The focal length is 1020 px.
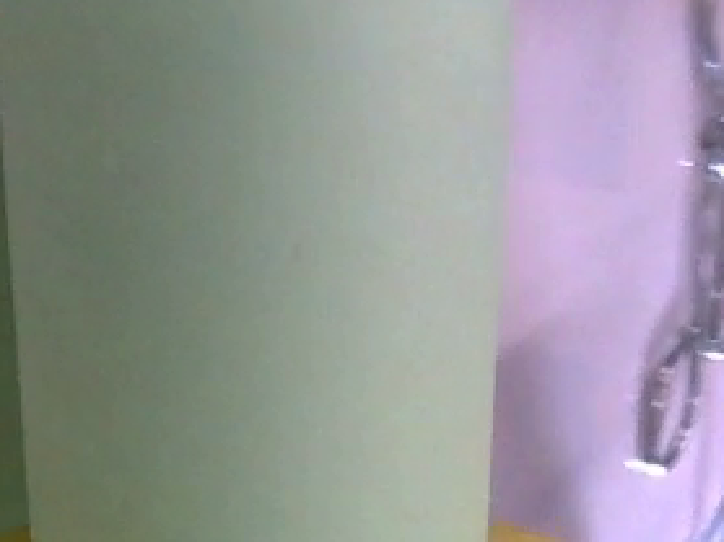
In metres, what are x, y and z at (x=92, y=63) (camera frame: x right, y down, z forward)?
(-0.015, -0.012, 0.057)

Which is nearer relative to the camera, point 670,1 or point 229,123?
point 229,123

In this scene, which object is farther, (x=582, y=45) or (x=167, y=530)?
(x=582, y=45)

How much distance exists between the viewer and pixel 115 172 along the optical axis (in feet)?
0.19

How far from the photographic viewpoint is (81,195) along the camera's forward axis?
5.9 centimetres

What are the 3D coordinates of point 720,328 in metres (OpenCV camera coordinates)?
(0.129, 0.020, 0.390)

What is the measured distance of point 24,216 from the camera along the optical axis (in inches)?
2.46

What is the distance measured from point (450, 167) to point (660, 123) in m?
0.24

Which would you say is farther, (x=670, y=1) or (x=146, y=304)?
(x=670, y=1)

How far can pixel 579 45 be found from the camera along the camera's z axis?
0.747 ft

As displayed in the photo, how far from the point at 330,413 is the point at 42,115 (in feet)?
0.08

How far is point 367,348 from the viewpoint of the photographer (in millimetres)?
62

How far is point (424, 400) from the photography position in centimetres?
6.6

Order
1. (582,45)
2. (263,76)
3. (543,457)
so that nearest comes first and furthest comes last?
(263,76)
(582,45)
(543,457)

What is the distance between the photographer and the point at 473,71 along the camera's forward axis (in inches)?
2.51

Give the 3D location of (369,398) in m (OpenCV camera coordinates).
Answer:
(0.000, 0.008, 0.063)

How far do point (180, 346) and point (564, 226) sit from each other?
0.19m

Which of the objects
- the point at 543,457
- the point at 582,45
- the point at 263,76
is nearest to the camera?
the point at 263,76

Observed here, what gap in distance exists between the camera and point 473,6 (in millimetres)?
63

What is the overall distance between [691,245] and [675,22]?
0.09 meters

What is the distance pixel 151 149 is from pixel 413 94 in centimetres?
1.6

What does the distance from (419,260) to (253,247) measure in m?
0.01

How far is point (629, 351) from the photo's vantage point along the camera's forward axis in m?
0.31
